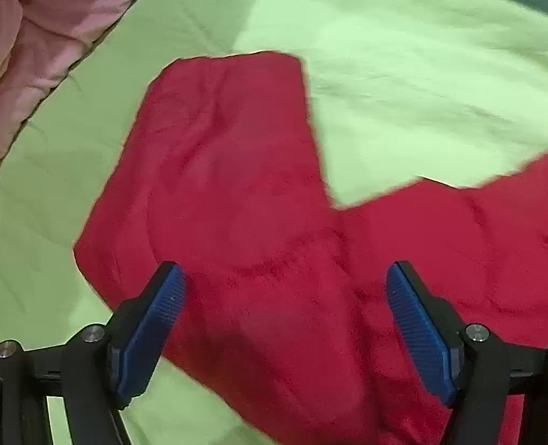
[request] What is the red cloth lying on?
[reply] A pale green fabric surface
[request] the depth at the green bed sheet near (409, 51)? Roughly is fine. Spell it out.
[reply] nine inches
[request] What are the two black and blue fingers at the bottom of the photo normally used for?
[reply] Gripping and picking up objects
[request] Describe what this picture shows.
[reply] A gripper with black and blue fingers is positioned over a crumpled red cloth on a pale green fabric surface, with some pink fabric in the top left corner.
